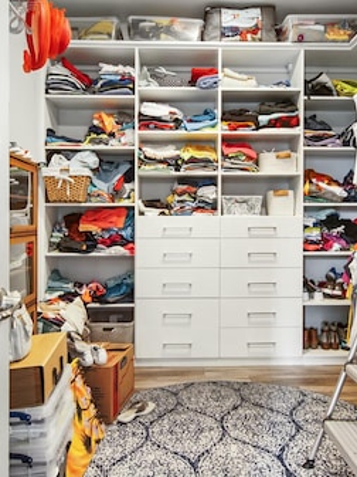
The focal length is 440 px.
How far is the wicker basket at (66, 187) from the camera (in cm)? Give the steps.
Opposite edges: (43, 183), (90, 183)
Actual span ~ 31.4 cm
Span in the image = 90 - 43 = 47 px
Distance from the camera = focal length * actual span / span in the image = 440 * 31.4 / 47 = 294.0 cm
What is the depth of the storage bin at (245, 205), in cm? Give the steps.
Opposite edges: (221, 205), (263, 205)
Actual span ~ 29.3 cm
Span in the image = 263 - 221 = 42 px
Distance from the camera = focal length * actual span / span in the image = 440 * 29.3 / 42 = 307.0 cm
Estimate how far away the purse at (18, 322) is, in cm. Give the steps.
Opposite edges: (15, 290), (22, 359)
Actual span ~ 22.2 cm
Span in the image = sqrt((22 - 15)**2 + (359 - 290)**2) = 69 px
Distance from the camera = focal length * actual span / span in the image = 440 * 22.2 / 69 = 141.6 cm
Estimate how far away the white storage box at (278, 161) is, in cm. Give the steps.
Opposite edges: (258, 161), (297, 161)
Actual span ~ 27.2 cm
Span in the image = 297 - 258 = 39 px
Distance from the camera = focal length * actual span / span in the image = 440 * 27.2 / 39 = 306.9 cm
